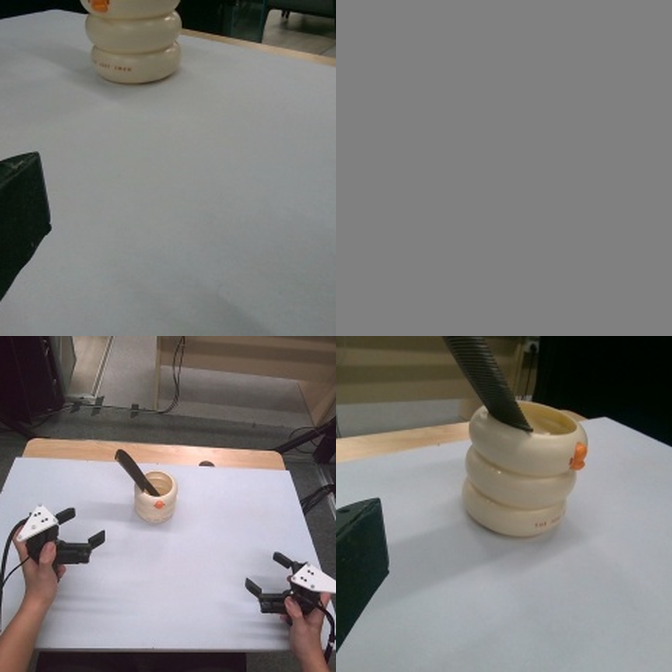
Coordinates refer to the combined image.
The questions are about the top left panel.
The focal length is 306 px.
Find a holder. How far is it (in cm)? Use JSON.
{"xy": [135, 41], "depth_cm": 29.8}
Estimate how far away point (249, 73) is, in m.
0.353
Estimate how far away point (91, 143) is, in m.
0.239
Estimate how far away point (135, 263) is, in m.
0.152
